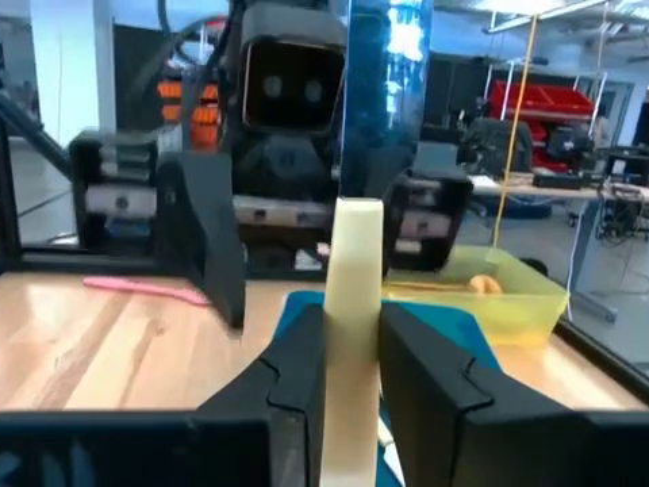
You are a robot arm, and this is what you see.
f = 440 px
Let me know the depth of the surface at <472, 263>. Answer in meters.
0.655 meters
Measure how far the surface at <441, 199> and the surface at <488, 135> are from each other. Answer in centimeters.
286.9 centimeters
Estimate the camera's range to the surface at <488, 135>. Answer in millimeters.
2826 millimeters
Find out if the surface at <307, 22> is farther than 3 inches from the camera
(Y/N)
Y
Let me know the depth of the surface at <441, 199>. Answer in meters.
0.212 meters
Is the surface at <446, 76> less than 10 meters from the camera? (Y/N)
Y
